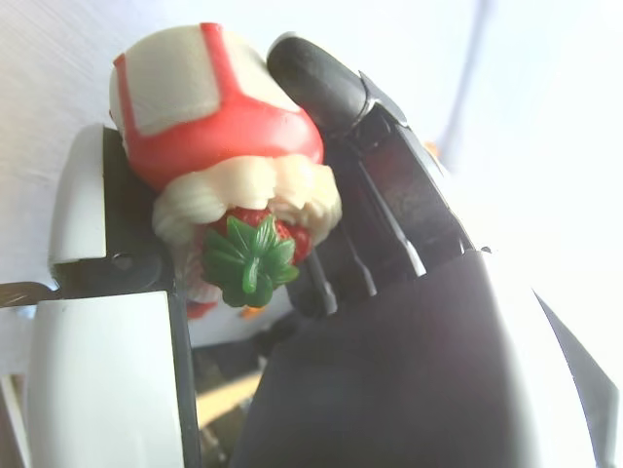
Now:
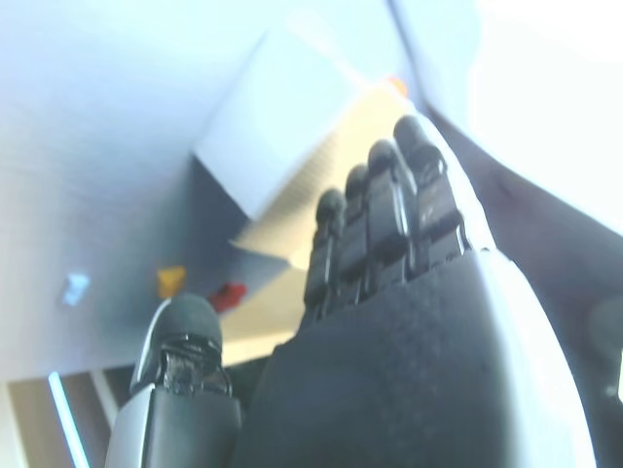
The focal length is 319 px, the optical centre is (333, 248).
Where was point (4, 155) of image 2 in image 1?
[19, 158]
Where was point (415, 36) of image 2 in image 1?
[462, 114]
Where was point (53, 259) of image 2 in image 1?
[26, 269]
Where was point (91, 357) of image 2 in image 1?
[23, 361]
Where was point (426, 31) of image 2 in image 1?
[476, 116]
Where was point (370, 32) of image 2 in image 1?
[429, 100]
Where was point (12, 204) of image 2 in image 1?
[4, 211]
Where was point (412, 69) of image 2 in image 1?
[442, 135]
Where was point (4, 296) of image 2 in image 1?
out of view
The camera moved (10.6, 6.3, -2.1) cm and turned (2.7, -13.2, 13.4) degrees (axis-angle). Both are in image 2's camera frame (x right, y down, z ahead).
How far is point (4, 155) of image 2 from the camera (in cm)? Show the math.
Match in image 1: (19, 158)
Lens distortion: too large to triangulate
Depth by eye ~ 22.4 cm
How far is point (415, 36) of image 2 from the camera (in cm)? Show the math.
Match in image 1: (462, 114)
Lens distortion: small
Corrected for the turn = (462, 114) rotated by (-2.7, 13.2, -13.4) degrees = (515, 79)
Parallax in x = 515 - 415 = 100 px
Pixels from centre = 515 - 333 = 182 px
Depth = (focal length * move right - pixels from centre * move ahead) / parallax = (319 * 10.6 - 182 * (-2.1)) / 100 = (3381.4 - (-382.2)) / 100 = 3763.6 / 100 = 37.6 cm
